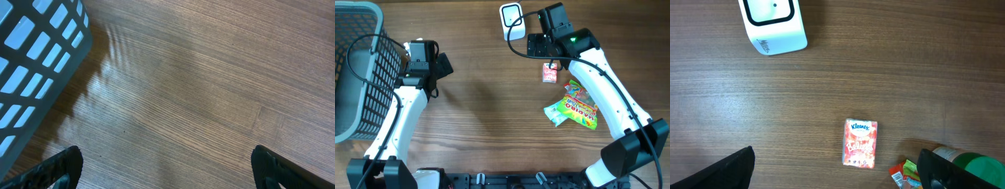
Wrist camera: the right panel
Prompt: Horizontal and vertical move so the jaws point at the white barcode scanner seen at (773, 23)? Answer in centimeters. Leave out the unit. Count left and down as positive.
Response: (+9.9, -6.1)

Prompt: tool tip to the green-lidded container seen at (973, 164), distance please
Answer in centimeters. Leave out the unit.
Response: 22.2

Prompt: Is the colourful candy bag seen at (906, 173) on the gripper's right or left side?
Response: right

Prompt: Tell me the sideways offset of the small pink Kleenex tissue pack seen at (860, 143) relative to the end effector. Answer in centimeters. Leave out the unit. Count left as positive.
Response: -3.9

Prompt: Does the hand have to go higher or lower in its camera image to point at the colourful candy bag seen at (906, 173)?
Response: down

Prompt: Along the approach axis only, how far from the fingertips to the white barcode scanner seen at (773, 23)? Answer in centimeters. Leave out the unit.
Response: 21.1

